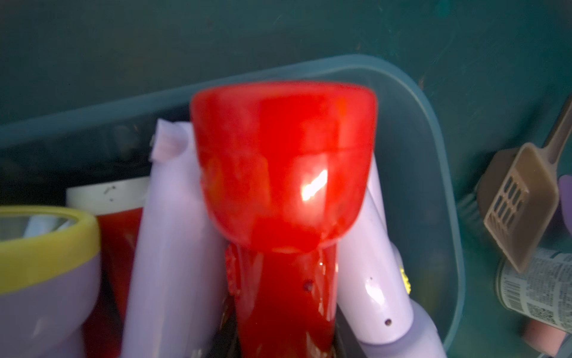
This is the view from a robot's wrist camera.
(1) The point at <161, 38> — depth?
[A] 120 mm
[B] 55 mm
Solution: A
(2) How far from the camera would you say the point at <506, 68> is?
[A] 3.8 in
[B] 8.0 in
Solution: B
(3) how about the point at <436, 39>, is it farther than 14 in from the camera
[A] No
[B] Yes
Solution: A
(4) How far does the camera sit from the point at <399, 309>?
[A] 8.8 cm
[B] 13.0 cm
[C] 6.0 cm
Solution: A
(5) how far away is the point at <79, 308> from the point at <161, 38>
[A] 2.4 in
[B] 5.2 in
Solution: B
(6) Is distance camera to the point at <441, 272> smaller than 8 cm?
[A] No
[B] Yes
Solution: A
